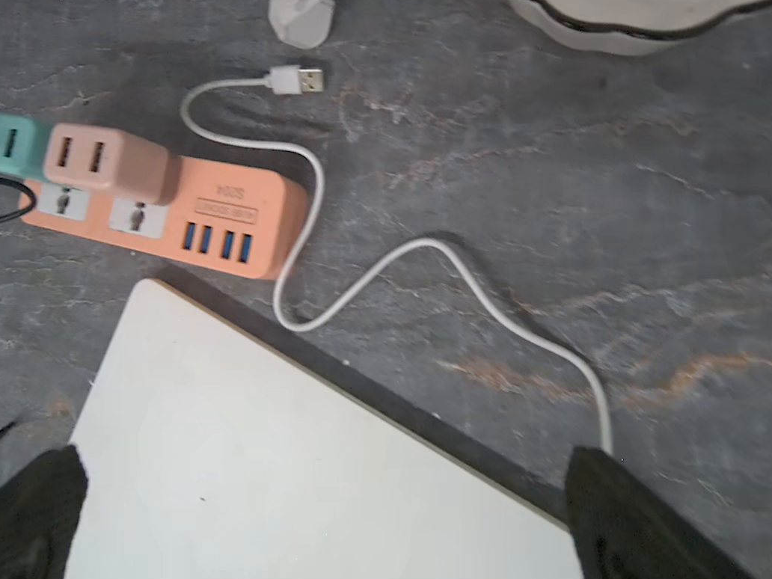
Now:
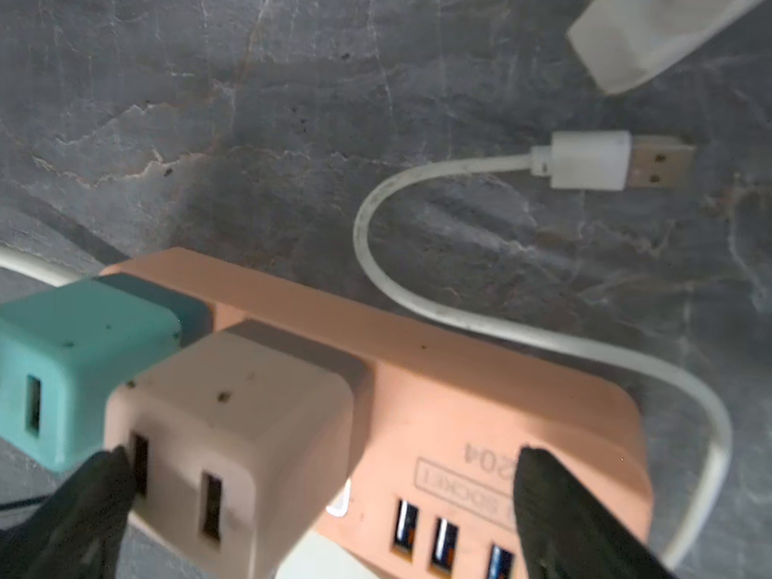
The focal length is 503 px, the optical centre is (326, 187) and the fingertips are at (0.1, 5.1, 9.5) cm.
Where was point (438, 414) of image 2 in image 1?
[208, 174]
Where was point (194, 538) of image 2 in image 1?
[82, 170]
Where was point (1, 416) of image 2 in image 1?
out of view
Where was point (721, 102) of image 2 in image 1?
[338, 58]
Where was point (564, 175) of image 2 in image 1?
[276, 85]
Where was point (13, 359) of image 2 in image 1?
[1, 124]
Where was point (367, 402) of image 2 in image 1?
[176, 173]
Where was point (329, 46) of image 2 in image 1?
[185, 35]
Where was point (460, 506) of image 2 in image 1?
[214, 215]
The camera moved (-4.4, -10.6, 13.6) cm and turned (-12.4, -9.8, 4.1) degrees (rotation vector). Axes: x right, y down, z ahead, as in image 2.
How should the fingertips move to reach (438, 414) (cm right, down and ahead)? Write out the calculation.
In image 1: (208, 174)
Lens distortion: small
With the camera's turn undone = (208, 174) rotated by (12.4, 9.8, -4.1) degrees = (290, 70)
Parallax in y = 70 - 414 = -344 px
Pixels from centre = 70 - 187 = -117 px
Depth = (focal length × move down - pixels from centre × move ahead) / parallax = (503 × (-10.6) - (-117) × 13.6) / (-344) = (-5331.8 - (-1591.2)) / (-344) = -3740.6 / (-344) = 10.9 cm
Right of the camera ≈ 2.4 cm
Down from the camera ≈ 4.6 cm
Offset = (right, down, depth) - fingertips = (2.4, 4.6, 10.9) - (0.1, 5.1, 9.5) = (2.3, -0.5, 1.4) cm
Between the fingers? maybe
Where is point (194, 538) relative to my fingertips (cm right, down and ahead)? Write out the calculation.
In image 1: (82, 170)
Lens distortion: small
With the camera's turn undone = (82, 170) rotated by (12.4, 9.8, -4.1) degrees = (172, 77)
Parallax in y = 77 - 538 = -461 px
Pixels from centre = 77 - 187 = -110 px
Depth = (focal length × move down - pixels from centre × move ahead) / parallax = (503 × (-10.6) - (-110) × 13.6) / (-461) = (-5331.8 - (-1496)) / (-461) = -3835.8 / (-461) = 8.3 cm
Right of the camera ≈ -2.2 cm
Down from the camera ≈ 5.4 cm
Offset = (right, down, depth) - fingertips = (-2.2, 5.4, 8.3) - (0.1, 5.1, 9.5) = (-2.3, 0.3, -1.2) cm
Between the fingers? maybe
